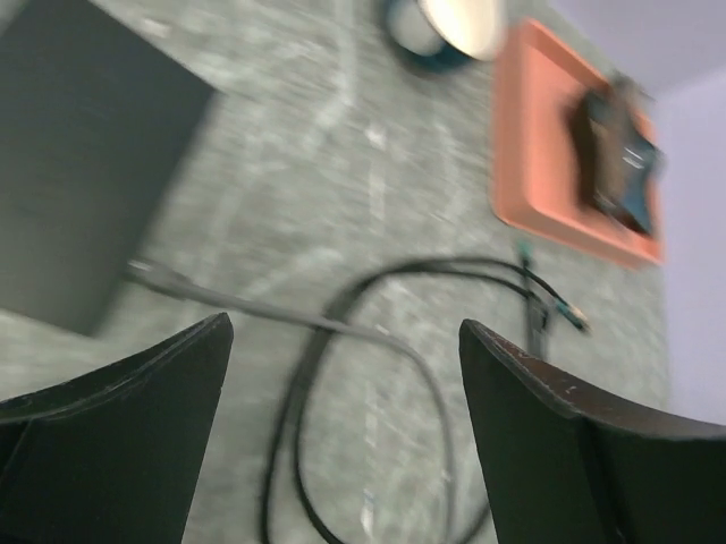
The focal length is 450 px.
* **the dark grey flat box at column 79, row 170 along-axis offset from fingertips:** 9.6 cm
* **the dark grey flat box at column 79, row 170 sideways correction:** left 13.5 cm
